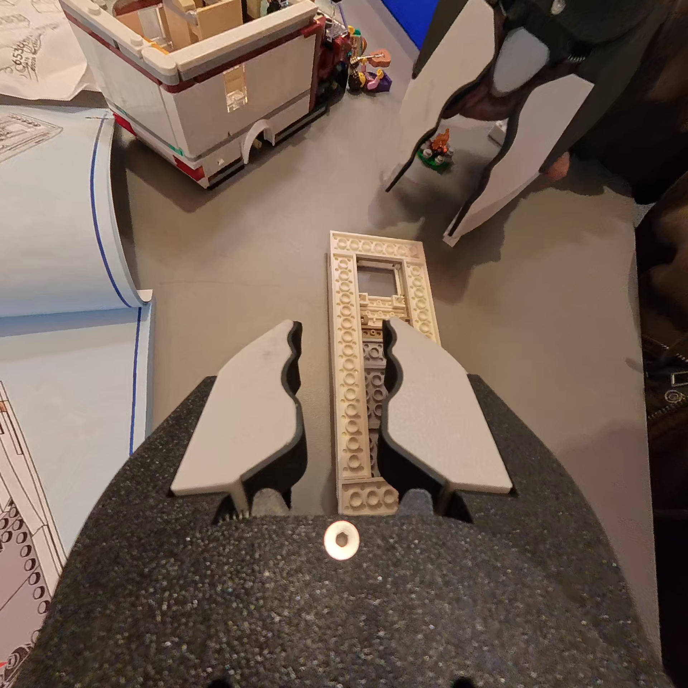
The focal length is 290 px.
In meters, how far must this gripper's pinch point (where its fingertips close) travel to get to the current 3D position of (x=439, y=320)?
0.08

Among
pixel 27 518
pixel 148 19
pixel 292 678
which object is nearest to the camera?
pixel 292 678

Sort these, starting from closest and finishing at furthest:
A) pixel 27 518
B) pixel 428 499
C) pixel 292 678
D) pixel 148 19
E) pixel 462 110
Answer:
pixel 292 678
pixel 428 499
pixel 27 518
pixel 148 19
pixel 462 110

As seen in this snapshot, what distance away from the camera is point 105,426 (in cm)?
12.7

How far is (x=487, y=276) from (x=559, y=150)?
82 millimetres

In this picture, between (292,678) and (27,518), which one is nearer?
(292,678)

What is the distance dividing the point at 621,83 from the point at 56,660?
0.27m

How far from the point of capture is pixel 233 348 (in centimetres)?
15.8

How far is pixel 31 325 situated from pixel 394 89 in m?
0.34

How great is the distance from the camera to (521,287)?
222mm

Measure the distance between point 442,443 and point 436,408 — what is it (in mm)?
12

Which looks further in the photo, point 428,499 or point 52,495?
point 52,495

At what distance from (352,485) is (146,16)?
0.27m

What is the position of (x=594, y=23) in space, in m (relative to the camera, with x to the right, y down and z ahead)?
(0.116, -0.148, 0.134)

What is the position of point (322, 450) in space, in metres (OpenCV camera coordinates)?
(-0.011, 0.055, 0.149)

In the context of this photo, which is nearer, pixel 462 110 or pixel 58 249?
pixel 58 249

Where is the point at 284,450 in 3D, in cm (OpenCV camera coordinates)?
(-1.4, 2.6, 6.9)

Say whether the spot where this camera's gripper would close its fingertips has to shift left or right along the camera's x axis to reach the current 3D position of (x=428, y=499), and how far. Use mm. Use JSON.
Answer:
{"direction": "right", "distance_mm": 18}

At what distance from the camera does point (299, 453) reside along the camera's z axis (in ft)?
0.24

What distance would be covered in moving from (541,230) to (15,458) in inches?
14.35

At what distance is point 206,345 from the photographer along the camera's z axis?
155 mm

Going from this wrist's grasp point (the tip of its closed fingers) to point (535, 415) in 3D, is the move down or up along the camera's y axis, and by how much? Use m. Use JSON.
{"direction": "down", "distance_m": 0.056}

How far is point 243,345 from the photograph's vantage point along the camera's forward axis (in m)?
0.16

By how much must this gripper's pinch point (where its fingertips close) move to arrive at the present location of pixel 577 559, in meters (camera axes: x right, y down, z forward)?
(0.042, 0.048, -0.093)

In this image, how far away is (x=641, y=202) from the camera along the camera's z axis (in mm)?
324

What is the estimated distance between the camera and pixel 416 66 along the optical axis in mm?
156

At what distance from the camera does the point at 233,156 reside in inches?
7.41
